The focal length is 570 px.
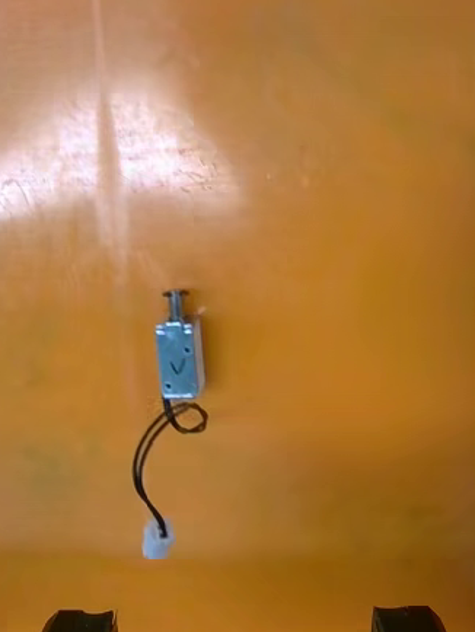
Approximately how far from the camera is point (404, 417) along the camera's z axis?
16.1 cm

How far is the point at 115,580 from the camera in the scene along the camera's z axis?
0.18m

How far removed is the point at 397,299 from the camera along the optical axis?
154mm

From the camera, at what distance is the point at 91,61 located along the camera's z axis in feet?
0.48

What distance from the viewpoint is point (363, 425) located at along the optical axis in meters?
0.16

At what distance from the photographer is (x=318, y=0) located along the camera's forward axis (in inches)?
5.50

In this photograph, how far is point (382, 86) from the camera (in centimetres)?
14.3

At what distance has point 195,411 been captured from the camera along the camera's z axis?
16.6 centimetres

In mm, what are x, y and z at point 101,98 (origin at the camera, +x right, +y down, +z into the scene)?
(-34, -55, 149)

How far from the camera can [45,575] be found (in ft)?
0.61

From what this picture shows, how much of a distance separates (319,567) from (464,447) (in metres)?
0.06

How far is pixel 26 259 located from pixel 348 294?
0.292 feet

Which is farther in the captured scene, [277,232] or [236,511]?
[236,511]

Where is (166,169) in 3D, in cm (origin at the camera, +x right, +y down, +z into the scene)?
(-1.8, -3.8, 15.2)

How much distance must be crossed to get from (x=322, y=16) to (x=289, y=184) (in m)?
0.04

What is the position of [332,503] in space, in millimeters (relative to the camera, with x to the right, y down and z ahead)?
(29, 57, 169)

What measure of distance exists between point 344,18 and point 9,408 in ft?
0.46

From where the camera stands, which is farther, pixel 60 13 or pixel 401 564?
pixel 401 564

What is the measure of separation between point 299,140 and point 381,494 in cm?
10.3

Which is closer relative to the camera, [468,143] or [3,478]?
[468,143]

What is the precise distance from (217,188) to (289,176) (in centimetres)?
1.9
